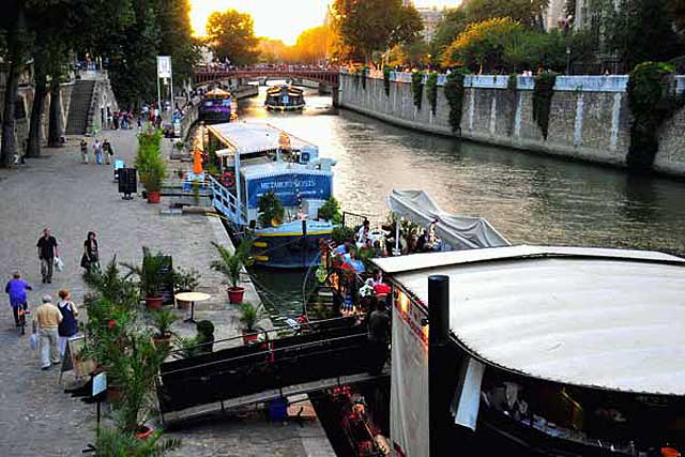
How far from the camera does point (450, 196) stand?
112 feet

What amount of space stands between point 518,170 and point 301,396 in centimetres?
3191

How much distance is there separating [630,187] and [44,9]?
24.0 metres

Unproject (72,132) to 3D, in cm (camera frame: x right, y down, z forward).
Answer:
(-1540, -549, 4859)

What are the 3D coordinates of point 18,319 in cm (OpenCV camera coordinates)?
(-524, 147, 1380)

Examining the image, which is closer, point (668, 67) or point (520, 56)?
point (668, 67)

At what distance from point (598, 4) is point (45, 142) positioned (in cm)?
4087

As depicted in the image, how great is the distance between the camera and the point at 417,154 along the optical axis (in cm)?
4925

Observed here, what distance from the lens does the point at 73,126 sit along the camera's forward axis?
161 ft

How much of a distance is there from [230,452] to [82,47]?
28.7m

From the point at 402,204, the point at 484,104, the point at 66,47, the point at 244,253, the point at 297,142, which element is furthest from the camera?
the point at 484,104

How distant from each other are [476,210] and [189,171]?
10.5 m

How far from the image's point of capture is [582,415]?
266 inches

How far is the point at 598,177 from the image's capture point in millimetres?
38688

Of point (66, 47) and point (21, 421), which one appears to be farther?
point (66, 47)

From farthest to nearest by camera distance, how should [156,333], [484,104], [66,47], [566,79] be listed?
[484,104] > [566,79] > [66,47] > [156,333]

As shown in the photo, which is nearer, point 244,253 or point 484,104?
point 244,253

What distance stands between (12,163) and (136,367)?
89.6 ft

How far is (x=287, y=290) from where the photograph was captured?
68.5 feet

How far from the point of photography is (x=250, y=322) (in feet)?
42.9

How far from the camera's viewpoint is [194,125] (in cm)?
6969

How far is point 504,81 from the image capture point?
169 feet

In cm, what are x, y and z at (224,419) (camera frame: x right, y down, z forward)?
(-151, 244, 1092)
